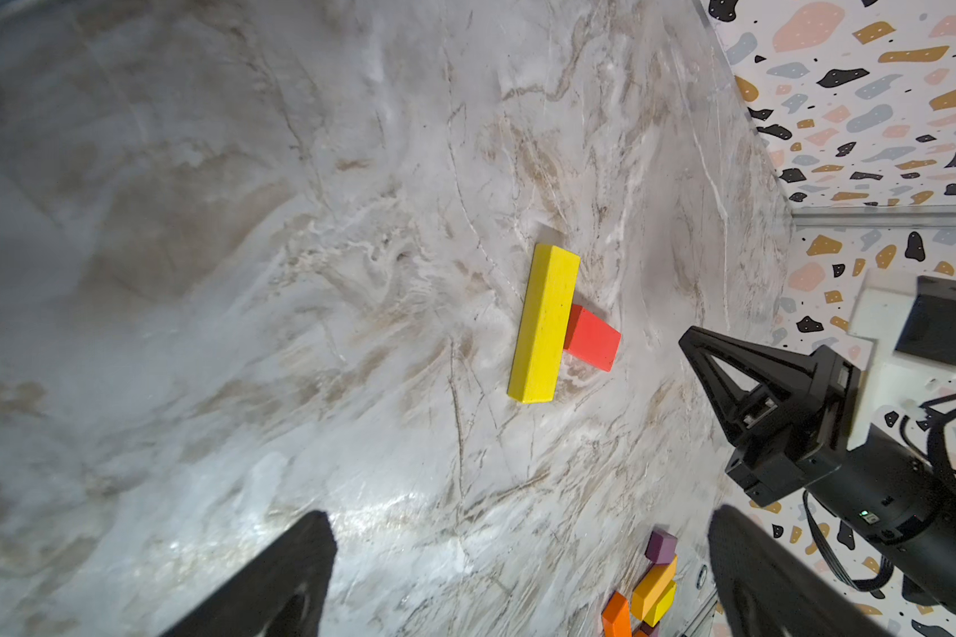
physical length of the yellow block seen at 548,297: 8.8 centimeters
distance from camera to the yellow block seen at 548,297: 22.5 centimeters
